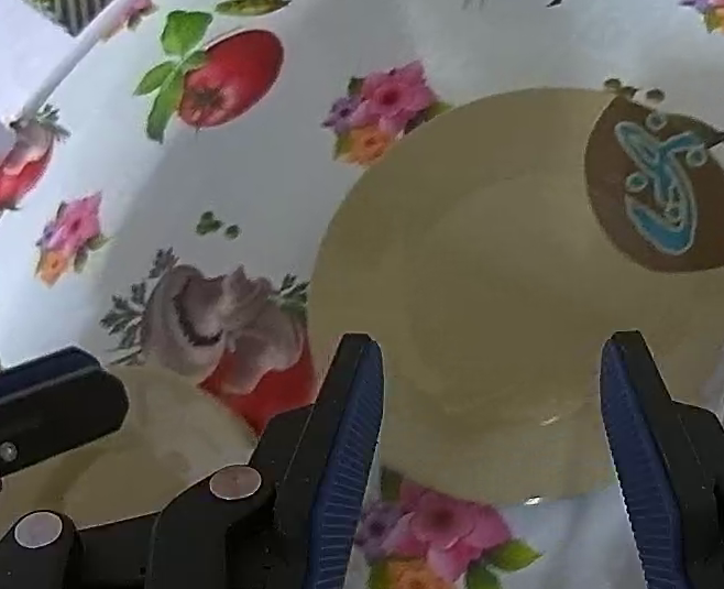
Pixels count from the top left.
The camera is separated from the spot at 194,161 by 32.6 cm.
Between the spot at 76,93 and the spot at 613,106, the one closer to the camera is the spot at 613,106.
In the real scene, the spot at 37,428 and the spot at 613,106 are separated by 21.3 cm, point to point.
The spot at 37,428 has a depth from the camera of 16.1 cm.
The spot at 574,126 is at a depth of 23.1 cm.
